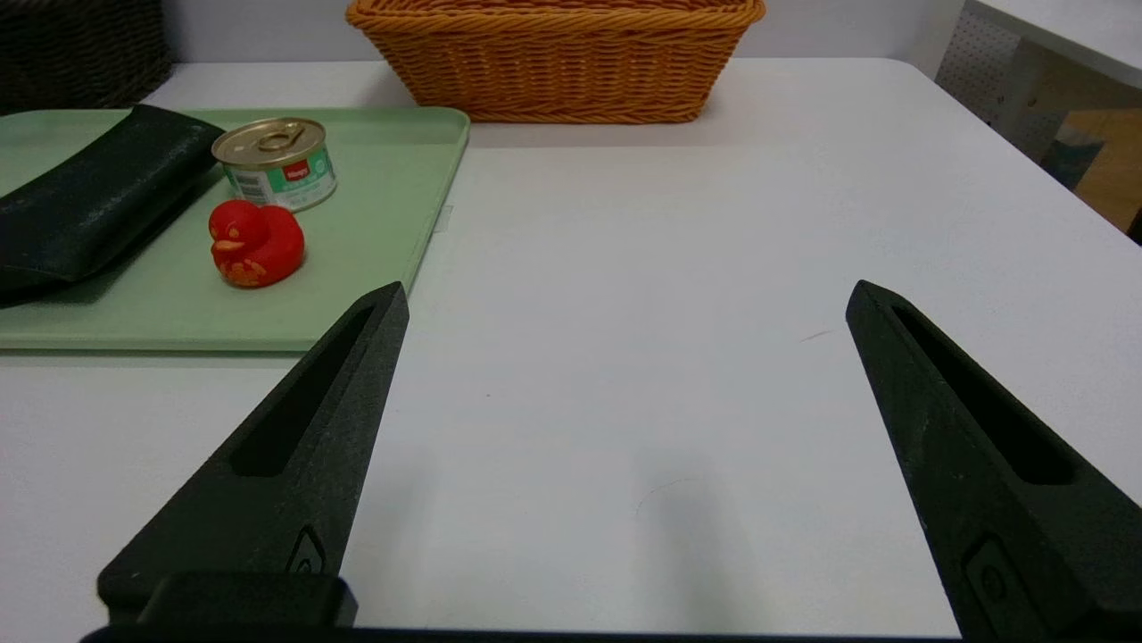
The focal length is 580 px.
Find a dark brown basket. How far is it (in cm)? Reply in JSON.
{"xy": [85, 52], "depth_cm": 44.9}
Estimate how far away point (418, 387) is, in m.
0.25
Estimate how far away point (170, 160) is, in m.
0.34
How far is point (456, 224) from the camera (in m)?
0.35
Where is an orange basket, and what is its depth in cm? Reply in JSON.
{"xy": [521, 61], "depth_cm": 41.1}
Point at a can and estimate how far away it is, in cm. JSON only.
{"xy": [271, 153], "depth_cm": 34.0}
